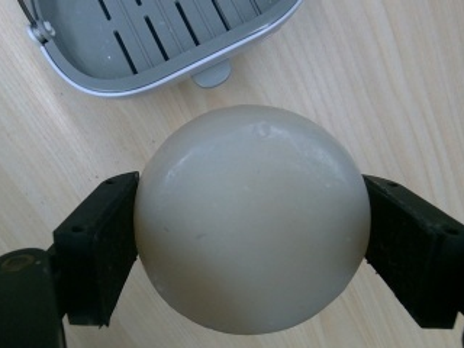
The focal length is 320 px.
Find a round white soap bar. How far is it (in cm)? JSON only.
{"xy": [253, 205], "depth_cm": 7.8}
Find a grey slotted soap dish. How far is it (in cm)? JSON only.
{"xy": [123, 47], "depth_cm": 15.6}
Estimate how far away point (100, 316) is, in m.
0.070
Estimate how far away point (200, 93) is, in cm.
19.9
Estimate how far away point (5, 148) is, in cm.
19.2
